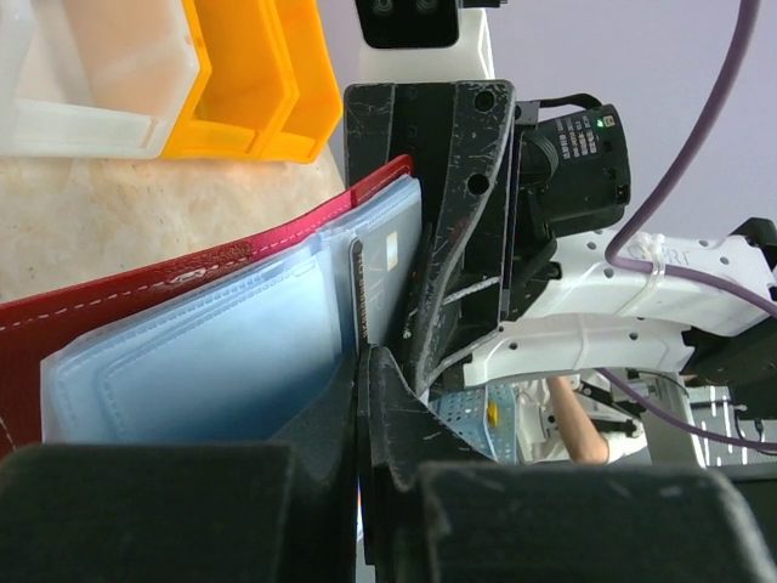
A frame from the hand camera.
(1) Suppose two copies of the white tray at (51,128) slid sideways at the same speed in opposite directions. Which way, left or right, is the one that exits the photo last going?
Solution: right
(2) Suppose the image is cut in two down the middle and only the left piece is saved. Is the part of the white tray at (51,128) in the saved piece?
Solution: yes
